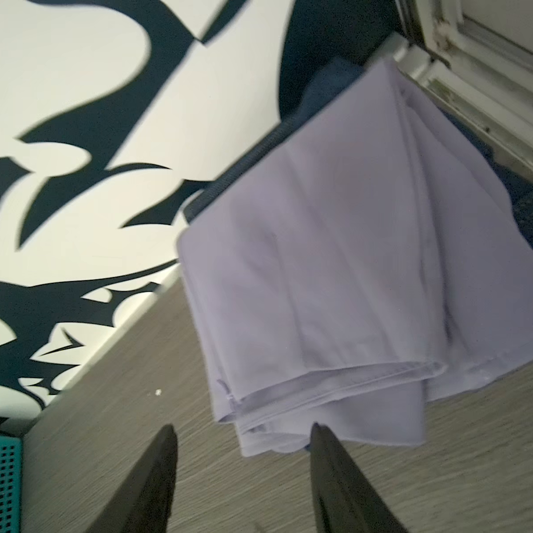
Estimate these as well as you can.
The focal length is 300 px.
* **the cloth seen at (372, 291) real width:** 23 centimetres.
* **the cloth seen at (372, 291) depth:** 17 centimetres.
